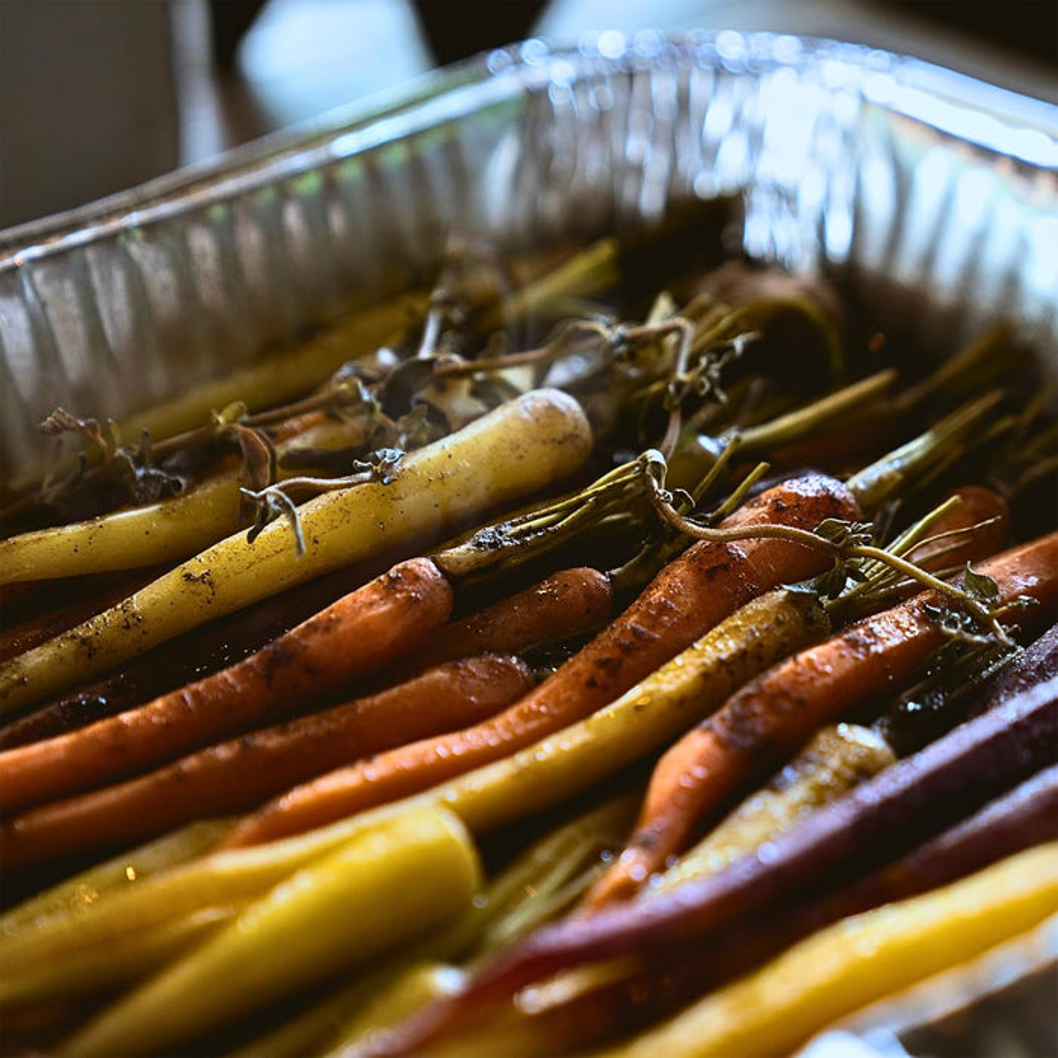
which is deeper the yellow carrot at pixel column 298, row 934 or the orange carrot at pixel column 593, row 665 the orange carrot
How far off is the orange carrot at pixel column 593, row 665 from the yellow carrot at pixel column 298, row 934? 3.3in
